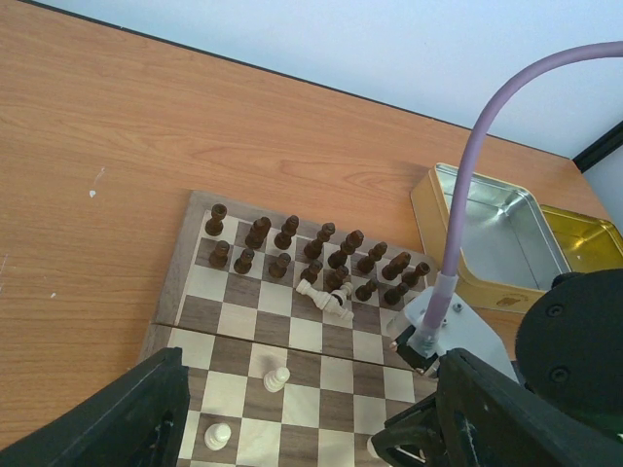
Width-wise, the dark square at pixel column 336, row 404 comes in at 3 cm.
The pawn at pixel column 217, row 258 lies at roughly 33 cm from the camera.
